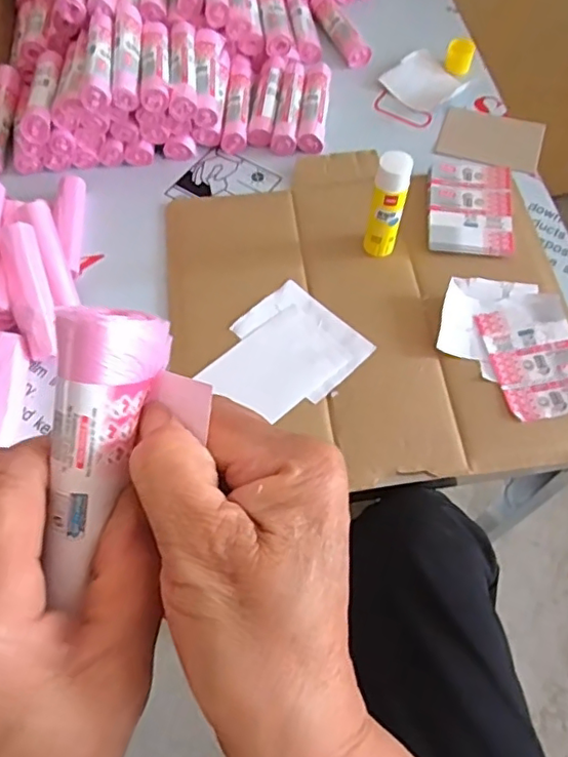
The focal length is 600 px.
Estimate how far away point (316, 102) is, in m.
0.664
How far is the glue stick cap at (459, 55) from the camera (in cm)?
71.1
